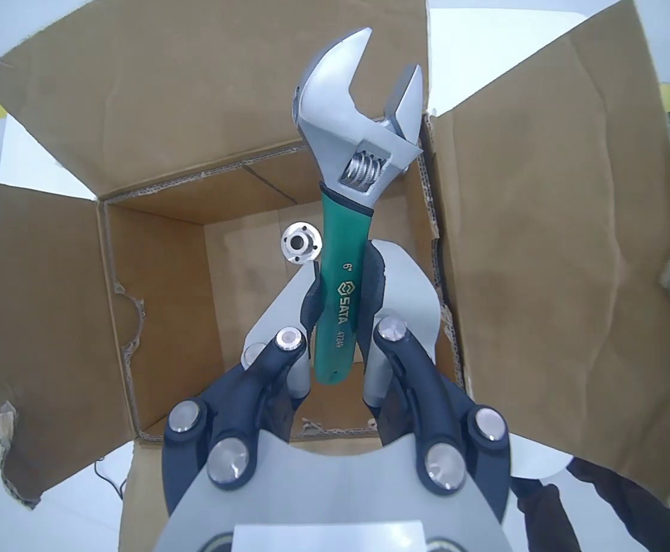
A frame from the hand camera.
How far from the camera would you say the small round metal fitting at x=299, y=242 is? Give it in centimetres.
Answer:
38.3
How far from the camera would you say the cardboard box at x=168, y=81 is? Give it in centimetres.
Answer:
19.6
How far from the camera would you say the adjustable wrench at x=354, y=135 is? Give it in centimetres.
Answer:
8.6
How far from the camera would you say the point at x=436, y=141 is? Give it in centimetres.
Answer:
19.7
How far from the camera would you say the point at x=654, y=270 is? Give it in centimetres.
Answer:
10.6
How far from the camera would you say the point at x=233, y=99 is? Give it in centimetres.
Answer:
20.4
